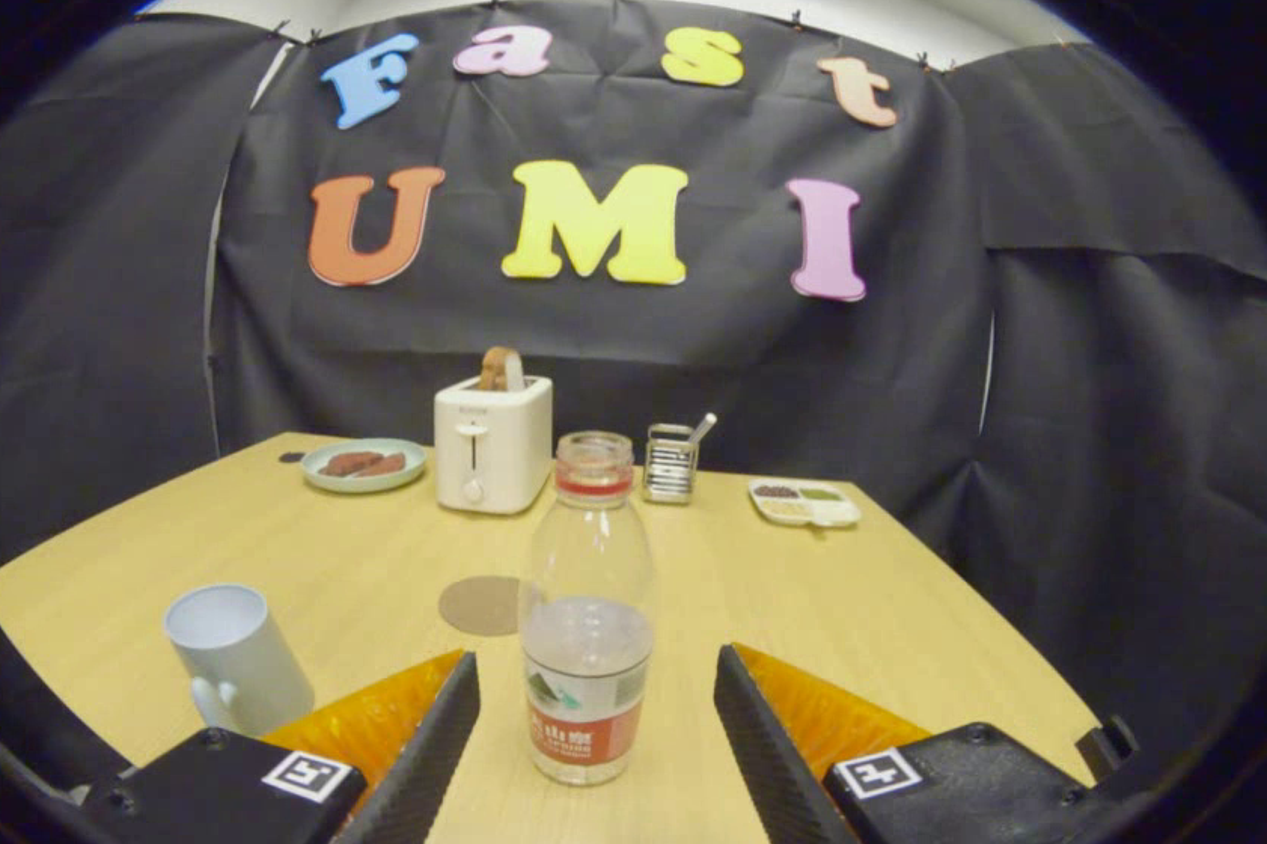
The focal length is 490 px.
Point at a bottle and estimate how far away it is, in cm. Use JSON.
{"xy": [589, 564], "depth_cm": 18.2}
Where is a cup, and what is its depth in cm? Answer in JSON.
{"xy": [222, 627], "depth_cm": 23.1}
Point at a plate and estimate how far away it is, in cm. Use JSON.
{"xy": [791, 499], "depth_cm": 69.4}
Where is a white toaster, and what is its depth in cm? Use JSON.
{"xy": [490, 424], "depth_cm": 57.0}
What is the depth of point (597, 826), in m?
0.206
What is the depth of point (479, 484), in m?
0.572
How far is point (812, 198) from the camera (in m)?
0.787
